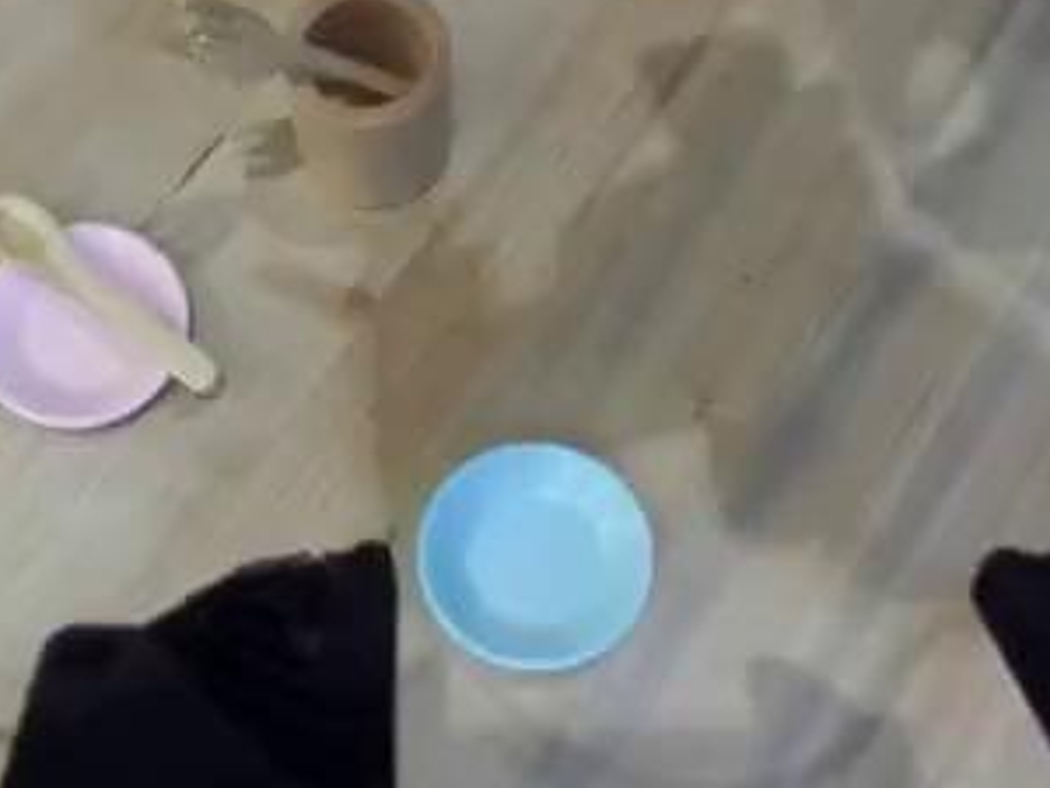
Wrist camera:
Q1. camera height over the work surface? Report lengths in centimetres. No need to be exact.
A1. Roughly 43 cm.

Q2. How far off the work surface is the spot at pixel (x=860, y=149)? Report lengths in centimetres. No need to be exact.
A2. Roughly 0 cm.

